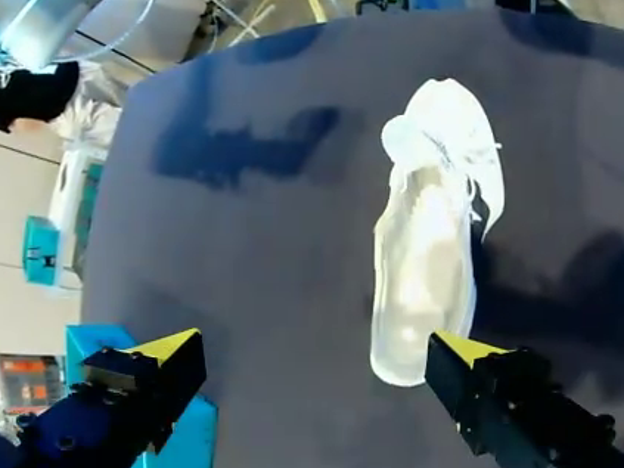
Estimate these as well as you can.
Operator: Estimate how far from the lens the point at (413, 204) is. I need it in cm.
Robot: approx. 22.4 cm
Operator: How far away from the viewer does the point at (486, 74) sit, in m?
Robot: approx. 0.291 m
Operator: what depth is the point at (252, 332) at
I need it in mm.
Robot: approx. 407 mm
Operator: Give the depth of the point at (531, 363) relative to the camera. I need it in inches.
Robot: approx. 2.5 in
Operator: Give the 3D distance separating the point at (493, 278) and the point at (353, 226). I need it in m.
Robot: approx. 0.166 m
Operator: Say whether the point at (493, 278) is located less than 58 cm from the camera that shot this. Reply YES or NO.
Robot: YES
